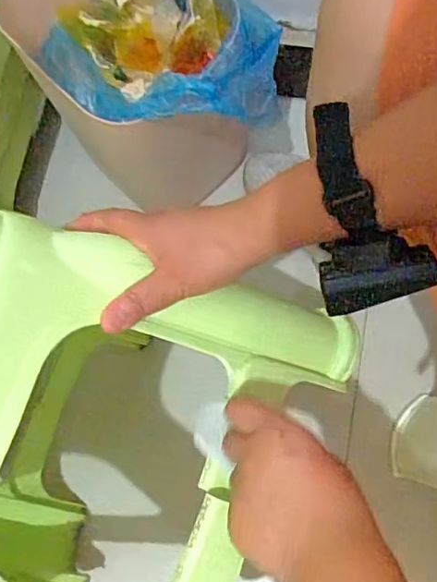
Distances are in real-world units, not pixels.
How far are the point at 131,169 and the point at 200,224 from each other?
438 mm

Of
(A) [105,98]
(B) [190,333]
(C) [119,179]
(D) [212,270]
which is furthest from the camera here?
(C) [119,179]

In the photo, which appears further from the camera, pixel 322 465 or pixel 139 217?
pixel 139 217

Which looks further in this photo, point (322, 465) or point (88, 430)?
point (88, 430)

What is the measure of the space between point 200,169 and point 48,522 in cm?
47.2

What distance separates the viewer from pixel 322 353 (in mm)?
460

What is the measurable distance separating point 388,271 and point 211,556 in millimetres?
216

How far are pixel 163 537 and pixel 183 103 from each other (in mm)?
499

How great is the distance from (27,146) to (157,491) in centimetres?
45.8

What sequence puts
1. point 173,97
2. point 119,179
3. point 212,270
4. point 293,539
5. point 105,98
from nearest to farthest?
point 293,539 < point 212,270 < point 173,97 < point 105,98 < point 119,179

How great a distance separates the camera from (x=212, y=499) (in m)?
0.37

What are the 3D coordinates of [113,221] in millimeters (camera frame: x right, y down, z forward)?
(-70, -47, 386)

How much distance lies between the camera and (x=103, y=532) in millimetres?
684

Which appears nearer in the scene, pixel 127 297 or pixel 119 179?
pixel 127 297

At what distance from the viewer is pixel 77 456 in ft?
2.28

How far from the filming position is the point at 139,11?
2.074ft

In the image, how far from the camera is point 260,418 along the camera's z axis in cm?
34.0

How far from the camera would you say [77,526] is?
67.3 cm

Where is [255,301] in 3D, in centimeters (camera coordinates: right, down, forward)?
(3.0, 0.8, 44.4)

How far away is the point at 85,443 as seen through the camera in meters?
0.69

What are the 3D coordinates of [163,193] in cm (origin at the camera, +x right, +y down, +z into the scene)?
(-7.6, -13.6, 78.6)

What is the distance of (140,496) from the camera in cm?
69.5

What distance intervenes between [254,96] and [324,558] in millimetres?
415
